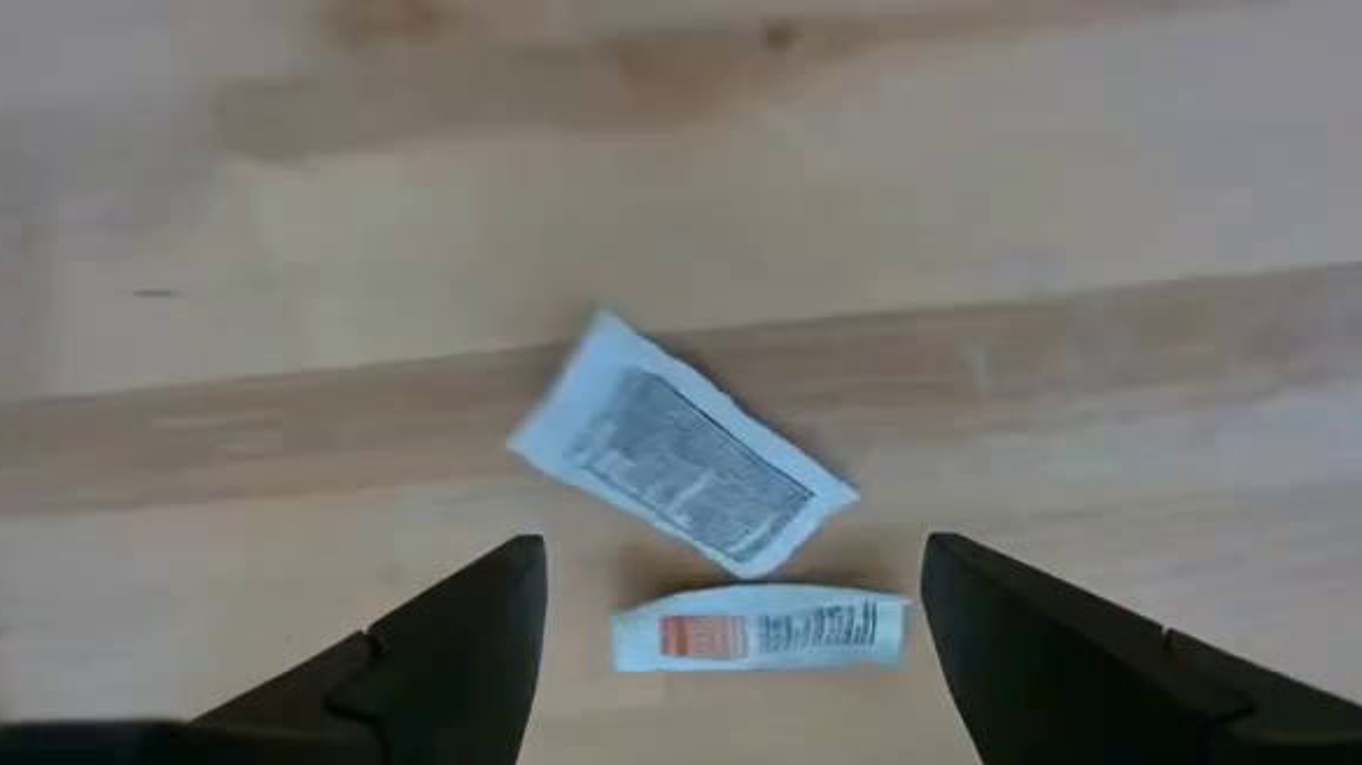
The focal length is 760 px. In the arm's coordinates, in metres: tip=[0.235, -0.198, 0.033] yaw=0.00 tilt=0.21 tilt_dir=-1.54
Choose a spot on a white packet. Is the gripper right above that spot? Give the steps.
White packet: pixel (637, 432)
Where the gripper would land: (716, 436)
Error right in the picture ≈ -0.014 m
Error up in the picture ≈ 0.000 m
Picture right, in the arm's axes = (cos(yaw), sin(yaw)) = (cos(0.00), sin(0.00)) = (1.000, 0.000)
Picture up, in the arm's axes = (-sin(yaw), cos(yaw)) = (0.000, 1.000)
Move = error right · picture right + error up · picture up = -0.014 · (1.000, 0.000) + 0.000 · (0.000, 1.000) = (-0.014, 0.000) m
Target = tip + move = (0.235, -0.198) + (-0.014, 0.000) = (0.221, -0.198) m
Length of the move = √((-0.014)² + 0.000²) = 0.014 m
Lined up (within 0.02 m)? 0.014 < 0.02, so yes
